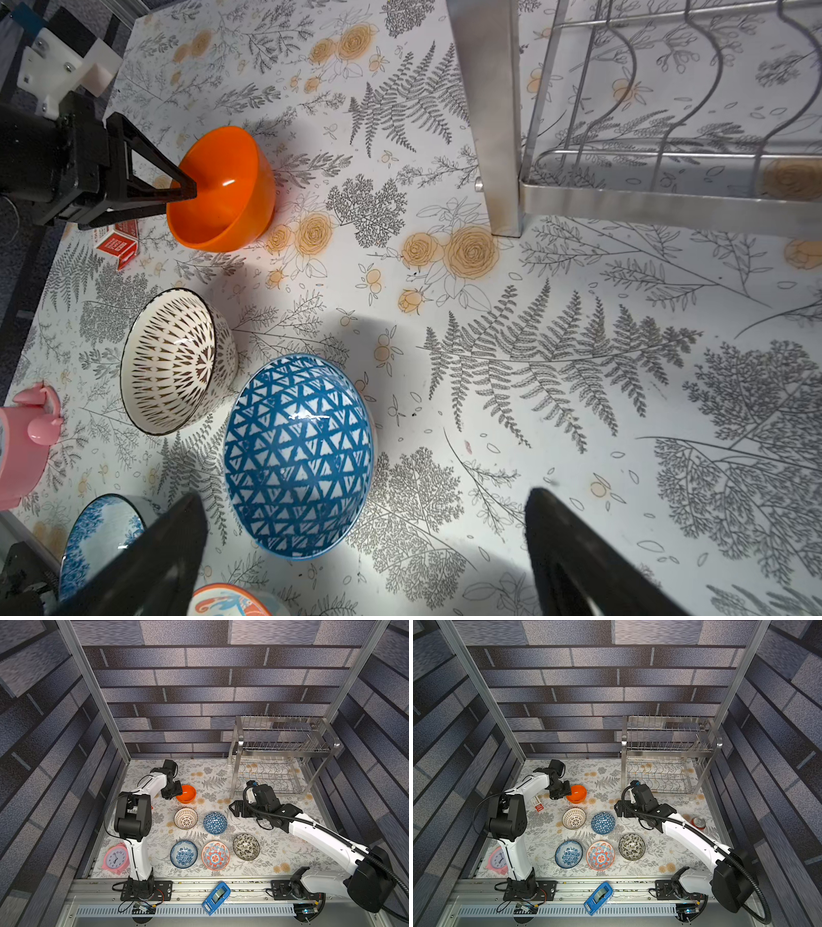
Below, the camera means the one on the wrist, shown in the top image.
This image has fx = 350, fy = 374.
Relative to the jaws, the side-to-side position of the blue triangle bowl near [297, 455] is 5 centimeters to the left.
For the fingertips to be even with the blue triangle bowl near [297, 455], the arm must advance 13 centimeters.
